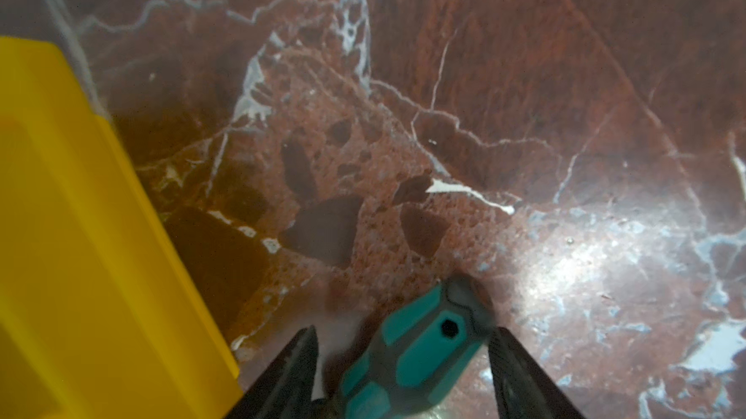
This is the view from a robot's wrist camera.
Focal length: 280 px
Q1. Under 11 centimeters from my fingertips to the yellow bin at (116, 361)?
A) Yes B) No
A1. A) Yes

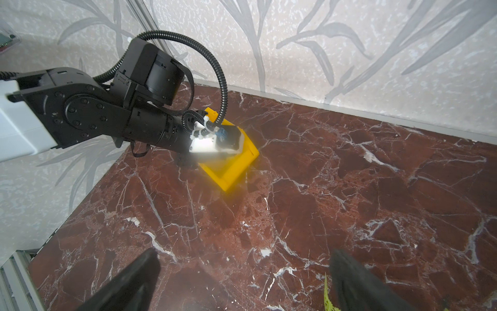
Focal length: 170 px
Q2. Under 67 centimeters from my fingertips to the yellow bin at (225, 170)?
A) No B) Yes
A2. B) Yes

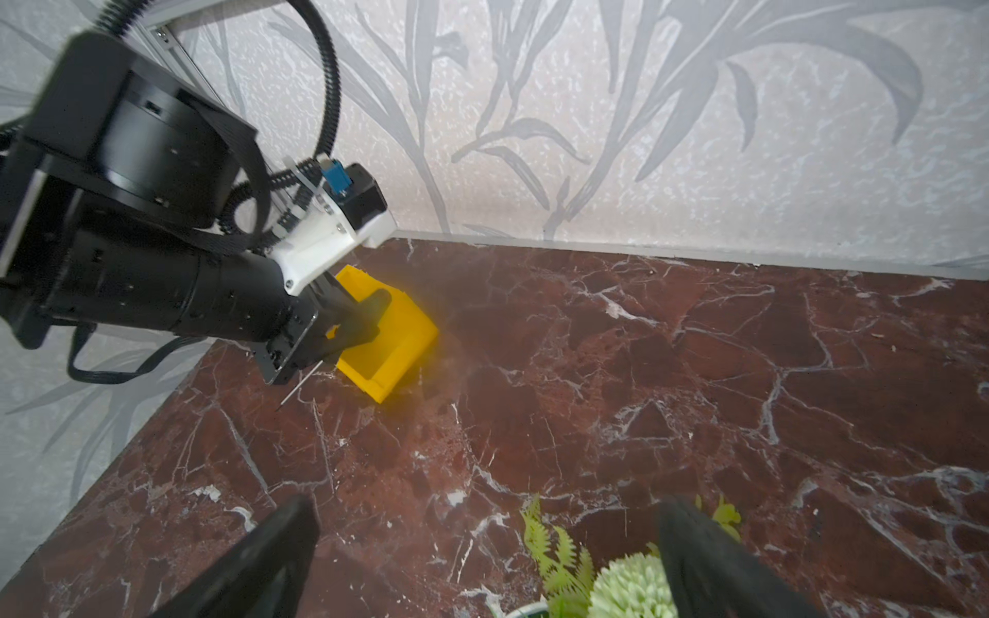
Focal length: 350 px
Q3. Under 20 centimeters from my fingertips to the yellow bin at (386, 365)?
A) No B) Yes
A3. A) No

